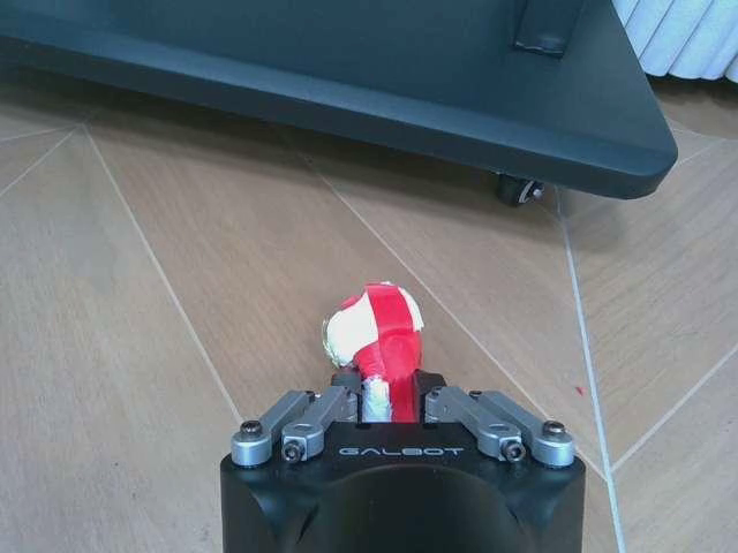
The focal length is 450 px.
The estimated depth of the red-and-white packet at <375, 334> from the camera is 8.1 in.
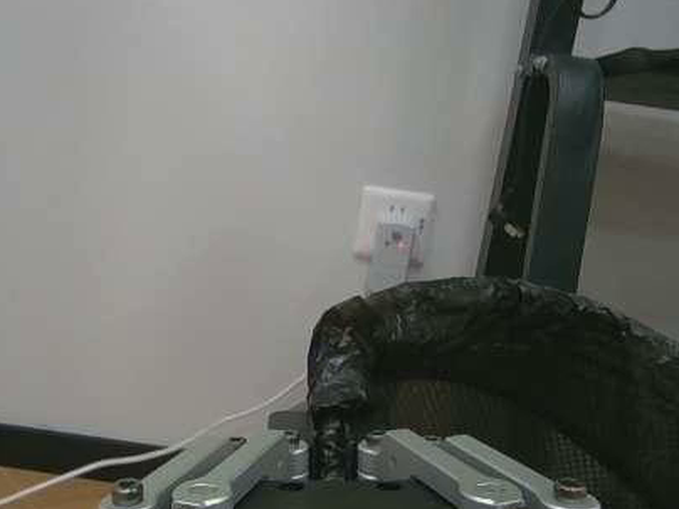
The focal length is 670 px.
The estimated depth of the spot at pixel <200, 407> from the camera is 33.2 in.
